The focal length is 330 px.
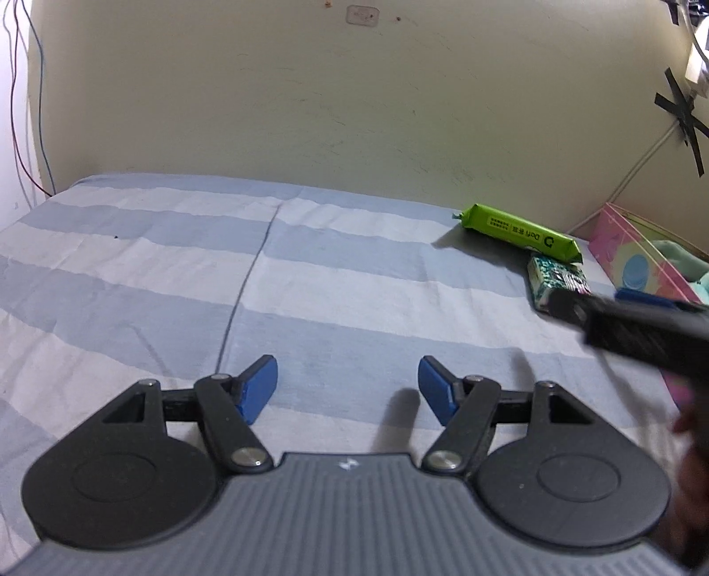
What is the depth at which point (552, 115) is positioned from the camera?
30.6cm

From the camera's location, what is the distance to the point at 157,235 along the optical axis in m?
0.264

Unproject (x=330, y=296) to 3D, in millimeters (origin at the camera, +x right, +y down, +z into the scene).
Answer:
(-11, 7, 222)

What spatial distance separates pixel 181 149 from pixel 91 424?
418 millimetres

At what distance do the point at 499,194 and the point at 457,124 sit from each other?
10.6cm

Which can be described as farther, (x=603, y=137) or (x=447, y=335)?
(x=603, y=137)

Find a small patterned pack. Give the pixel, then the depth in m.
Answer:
(557, 279), 0.232 m

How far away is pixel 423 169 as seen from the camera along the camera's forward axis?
0.373 meters

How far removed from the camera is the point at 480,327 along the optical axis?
21.1 cm

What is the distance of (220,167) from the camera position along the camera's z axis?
15.39 inches

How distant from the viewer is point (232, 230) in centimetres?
28.2

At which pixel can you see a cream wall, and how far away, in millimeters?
(310,111), 343 millimeters

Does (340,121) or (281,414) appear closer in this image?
(281,414)

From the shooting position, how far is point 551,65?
0.881 ft

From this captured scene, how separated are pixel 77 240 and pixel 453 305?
0.351m

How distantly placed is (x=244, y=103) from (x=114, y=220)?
202mm

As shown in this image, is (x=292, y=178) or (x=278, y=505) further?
(x=292, y=178)

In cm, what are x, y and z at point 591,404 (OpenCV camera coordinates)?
(15.7, 7.6, 15.8)

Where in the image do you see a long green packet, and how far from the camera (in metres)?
(519, 231), 0.269 metres

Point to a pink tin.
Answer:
[638,262]

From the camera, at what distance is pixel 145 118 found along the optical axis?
0.348m
